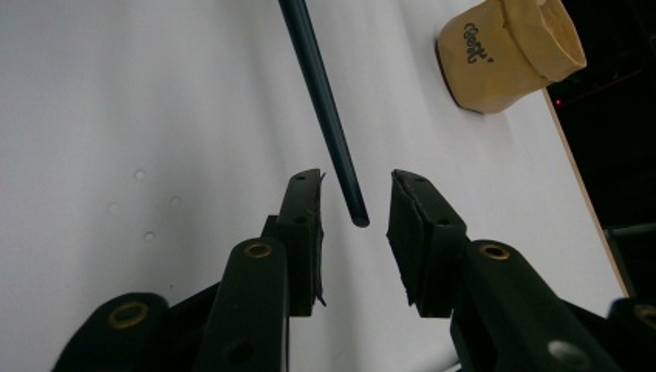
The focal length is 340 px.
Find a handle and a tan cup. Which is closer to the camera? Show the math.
Handle: at (322, 93), depth ≈ 9.8 cm
Tan cup: at (506, 50), depth ≈ 23.1 cm
Depths: 9.8 < 23.1
Answer: handle
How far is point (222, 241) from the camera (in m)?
0.127
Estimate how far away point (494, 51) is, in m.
0.236
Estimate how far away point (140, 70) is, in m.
0.128
